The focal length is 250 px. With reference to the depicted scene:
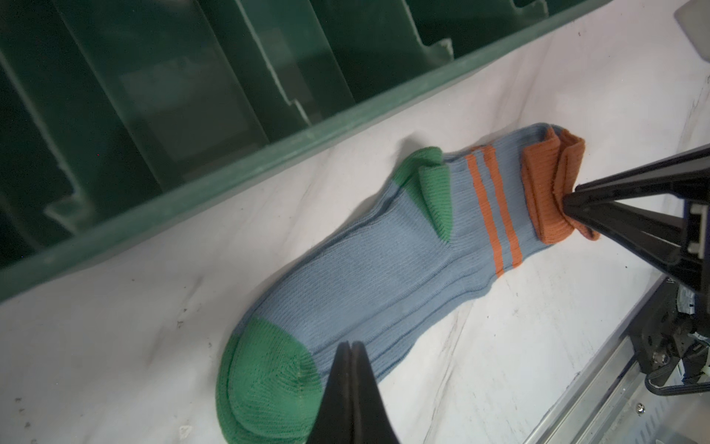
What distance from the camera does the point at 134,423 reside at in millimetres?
119

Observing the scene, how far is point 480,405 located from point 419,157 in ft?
0.593

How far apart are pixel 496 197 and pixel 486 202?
0.033 ft

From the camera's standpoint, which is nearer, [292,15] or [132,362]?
[132,362]

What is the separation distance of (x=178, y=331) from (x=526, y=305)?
24.9 centimetres

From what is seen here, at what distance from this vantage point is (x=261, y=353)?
12.9 centimetres

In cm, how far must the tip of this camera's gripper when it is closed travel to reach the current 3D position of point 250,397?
7.0

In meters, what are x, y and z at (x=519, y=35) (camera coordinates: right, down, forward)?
(0.063, -0.063, 0.093)

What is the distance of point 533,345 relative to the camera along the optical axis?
210 mm

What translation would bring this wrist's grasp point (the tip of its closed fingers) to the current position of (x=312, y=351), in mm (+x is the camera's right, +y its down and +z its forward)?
(-21, 20, 45)

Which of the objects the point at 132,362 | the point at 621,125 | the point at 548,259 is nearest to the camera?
the point at 132,362

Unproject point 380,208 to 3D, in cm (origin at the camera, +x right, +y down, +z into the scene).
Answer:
(1.9, -0.5, 16.2)

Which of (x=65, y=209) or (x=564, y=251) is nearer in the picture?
(x=65, y=209)

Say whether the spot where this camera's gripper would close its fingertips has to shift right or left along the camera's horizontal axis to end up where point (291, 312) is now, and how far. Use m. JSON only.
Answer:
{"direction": "left", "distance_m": 0.032}

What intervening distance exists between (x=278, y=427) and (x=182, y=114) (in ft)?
0.523

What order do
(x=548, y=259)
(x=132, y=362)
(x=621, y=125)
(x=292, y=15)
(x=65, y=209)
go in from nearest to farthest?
(x=65, y=209), (x=132, y=362), (x=292, y=15), (x=548, y=259), (x=621, y=125)

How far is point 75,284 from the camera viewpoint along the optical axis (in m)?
0.113

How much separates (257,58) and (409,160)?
0.109m

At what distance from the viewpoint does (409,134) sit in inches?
6.77

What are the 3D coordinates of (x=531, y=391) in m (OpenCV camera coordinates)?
(0.151, 0.137, 0.208)

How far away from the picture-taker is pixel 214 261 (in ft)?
0.433

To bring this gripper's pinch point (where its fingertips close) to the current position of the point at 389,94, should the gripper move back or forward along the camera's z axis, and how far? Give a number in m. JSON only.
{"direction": "back", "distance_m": 0.019}

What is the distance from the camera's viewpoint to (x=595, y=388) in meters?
0.238

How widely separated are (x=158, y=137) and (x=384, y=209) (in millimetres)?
128

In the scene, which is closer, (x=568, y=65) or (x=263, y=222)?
(x=263, y=222)

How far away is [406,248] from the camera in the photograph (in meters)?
0.166

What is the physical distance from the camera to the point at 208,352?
0.426 feet
